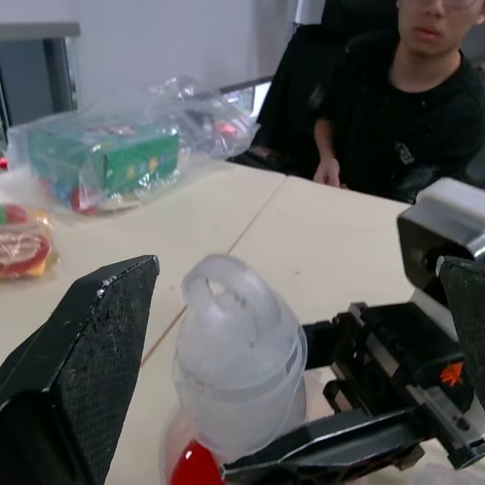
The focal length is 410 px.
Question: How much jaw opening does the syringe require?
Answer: 46 mm

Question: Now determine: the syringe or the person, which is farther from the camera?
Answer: The person

